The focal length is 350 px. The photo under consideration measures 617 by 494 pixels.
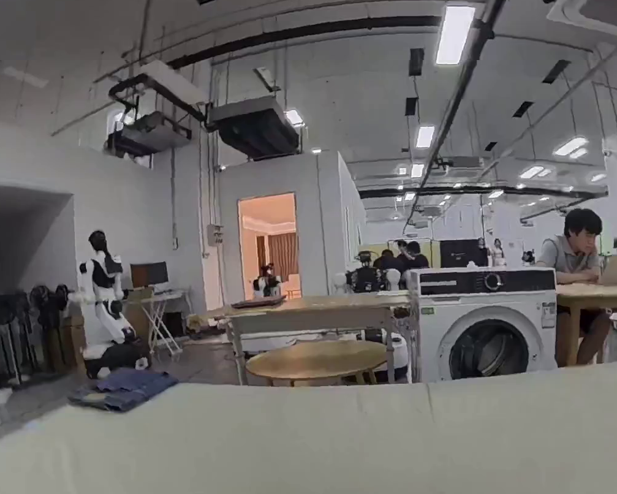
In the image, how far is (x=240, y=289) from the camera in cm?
656.1

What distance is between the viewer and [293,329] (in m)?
1.484

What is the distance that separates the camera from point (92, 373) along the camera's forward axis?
310.8 centimetres

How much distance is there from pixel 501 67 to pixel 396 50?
7.706 ft

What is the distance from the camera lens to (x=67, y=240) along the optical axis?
4.266 meters

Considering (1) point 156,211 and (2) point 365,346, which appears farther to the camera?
(1) point 156,211

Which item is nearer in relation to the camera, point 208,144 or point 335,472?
point 335,472

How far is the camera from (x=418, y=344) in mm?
1280

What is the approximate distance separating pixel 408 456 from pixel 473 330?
916mm

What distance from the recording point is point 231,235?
261.95 inches

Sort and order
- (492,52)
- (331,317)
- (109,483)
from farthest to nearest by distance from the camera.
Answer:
(492,52) → (331,317) → (109,483)

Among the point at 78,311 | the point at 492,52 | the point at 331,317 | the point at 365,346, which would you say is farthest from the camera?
the point at 492,52

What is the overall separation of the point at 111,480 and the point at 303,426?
376 mm

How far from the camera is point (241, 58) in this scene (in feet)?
20.578

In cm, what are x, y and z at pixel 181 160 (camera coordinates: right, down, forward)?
(-233.7, -165.9, 619.9)

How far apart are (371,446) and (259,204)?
6.647 meters

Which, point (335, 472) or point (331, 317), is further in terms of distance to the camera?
point (331, 317)

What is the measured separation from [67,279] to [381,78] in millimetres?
7015

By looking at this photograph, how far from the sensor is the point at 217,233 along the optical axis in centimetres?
653.2

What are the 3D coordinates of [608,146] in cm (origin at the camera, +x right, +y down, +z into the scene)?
(546.5, -237.3, 493.5)

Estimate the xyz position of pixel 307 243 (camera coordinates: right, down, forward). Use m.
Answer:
(-0.025, -0.077, 6.419)

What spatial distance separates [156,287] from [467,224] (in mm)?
6567

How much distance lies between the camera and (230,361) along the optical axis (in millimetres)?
3766
